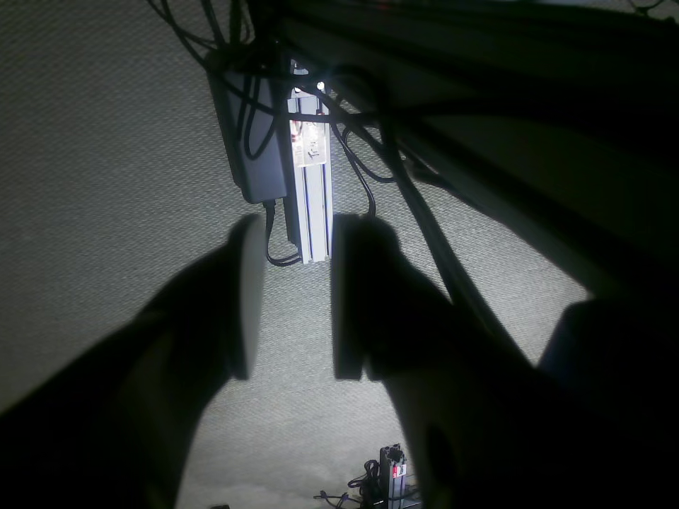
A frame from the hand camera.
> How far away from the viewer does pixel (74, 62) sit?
approx. 48.0 cm
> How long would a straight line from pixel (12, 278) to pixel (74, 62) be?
approx. 38.5 cm
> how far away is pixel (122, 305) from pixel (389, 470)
approx. 97.0 cm
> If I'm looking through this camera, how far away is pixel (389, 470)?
approx. 122.1 cm
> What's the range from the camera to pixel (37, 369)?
approx. 72.7 cm
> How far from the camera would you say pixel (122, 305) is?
approx. 69.9 cm
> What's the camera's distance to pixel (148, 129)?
approx. 54.7 cm
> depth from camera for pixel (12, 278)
approx. 61.1 cm
